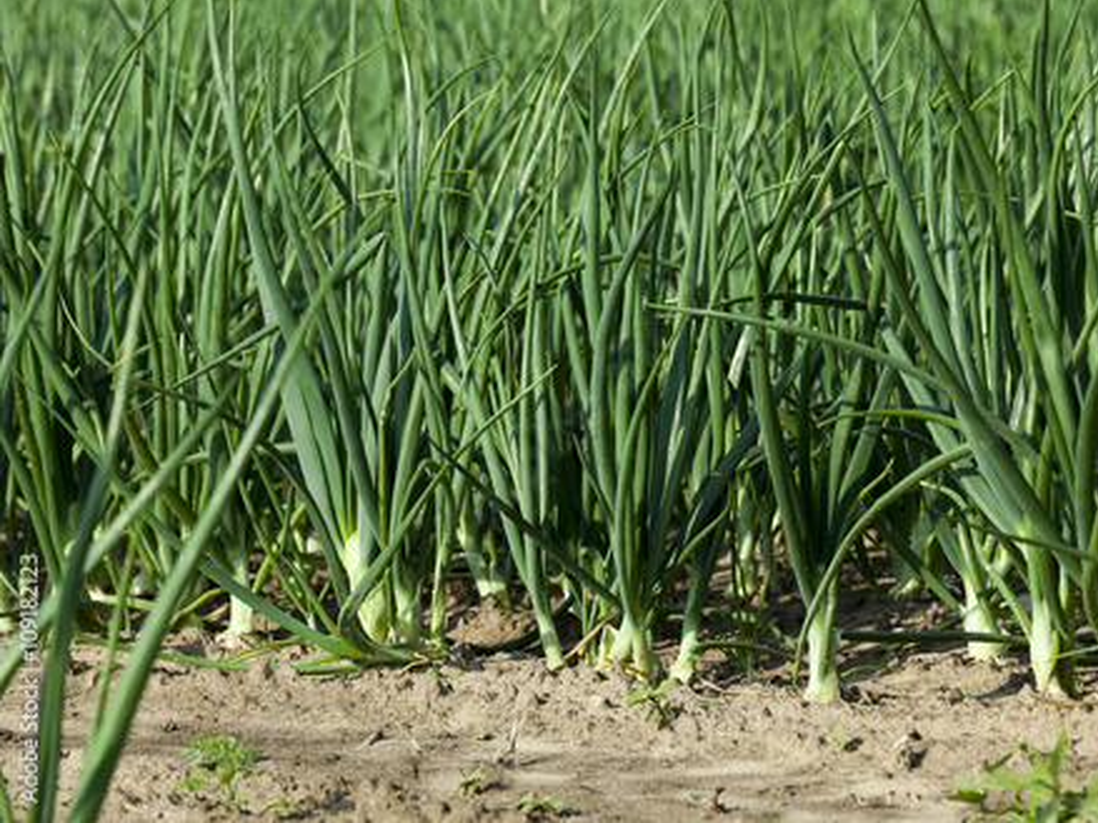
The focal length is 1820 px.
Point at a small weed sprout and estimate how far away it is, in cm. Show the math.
Location: (221, 769)
Opposite edges: (183, 756), (258, 774)
Apparent span = sqrt((258 - 183)^2 + (774 - 756)^2) = 77 px
Physical span: about 5.0 cm
Depth = focal length * physical span / apparent span = 1820 * 5.0 / 77 = 118.2 cm
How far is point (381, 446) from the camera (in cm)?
134.5
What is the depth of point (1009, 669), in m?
1.372
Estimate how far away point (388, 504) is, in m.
1.371
